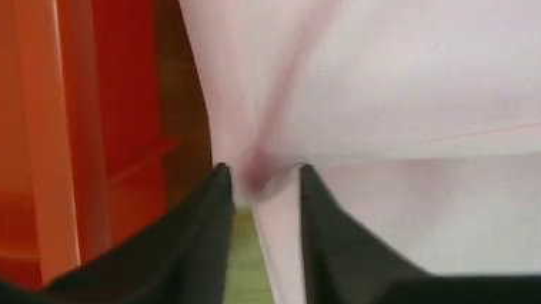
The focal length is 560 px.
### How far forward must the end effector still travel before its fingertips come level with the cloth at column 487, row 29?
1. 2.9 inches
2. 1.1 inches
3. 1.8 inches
3

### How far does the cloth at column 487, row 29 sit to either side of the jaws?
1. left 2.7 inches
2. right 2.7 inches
2

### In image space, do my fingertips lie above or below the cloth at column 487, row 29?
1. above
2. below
2

